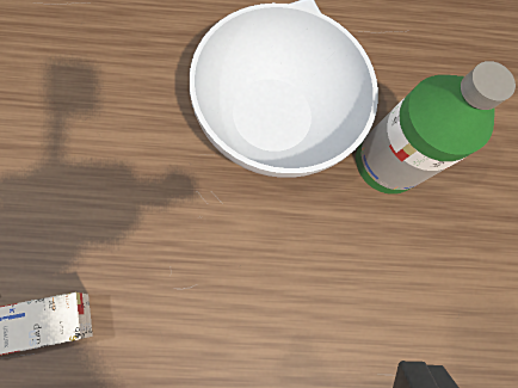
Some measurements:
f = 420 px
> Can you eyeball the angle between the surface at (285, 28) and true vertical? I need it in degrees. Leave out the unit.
22
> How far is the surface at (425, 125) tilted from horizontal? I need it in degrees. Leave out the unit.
56
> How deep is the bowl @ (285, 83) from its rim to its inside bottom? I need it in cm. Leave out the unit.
6
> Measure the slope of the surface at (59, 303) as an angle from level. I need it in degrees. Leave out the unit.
0
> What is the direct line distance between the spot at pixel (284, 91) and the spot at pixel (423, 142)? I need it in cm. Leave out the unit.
16
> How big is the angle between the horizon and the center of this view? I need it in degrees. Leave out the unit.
72
